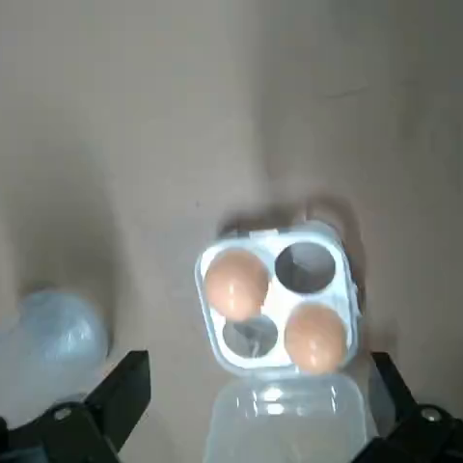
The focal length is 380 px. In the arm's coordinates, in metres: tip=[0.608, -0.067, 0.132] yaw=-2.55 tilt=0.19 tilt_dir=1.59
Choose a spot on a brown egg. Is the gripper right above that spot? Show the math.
Brown egg: pixel (314, 337)
Going straight down, the gripper lands at: (289, 263)
Gap right in the image ≈ 0.020 m
Gap up in the image ≈ -0.037 m
Image right, in the arm's axes = (cos(yaw), sin(yaw)) = (cos(-2.55), sin(-2.55)) = (-0.830, -0.558)
Image up, in the arm's axes = (-sin(yaw), cos(yaw)) = (0.558, -0.830)
Move = gap right × image right + gap up × image up = 0.020 × (-0.830, -0.558) + (-0.037) × (0.558, -0.830) = (-0.037, 0.020) m
Target = tip + move = (0.608, -0.067) + (-0.037, 0.020) = (0.571, -0.047) m
Distance to move = √((-0.037)² + 0.020²) = 0.042 m
Lined up (within 0.02 m)? 0.042 ≥ 0.02, so no
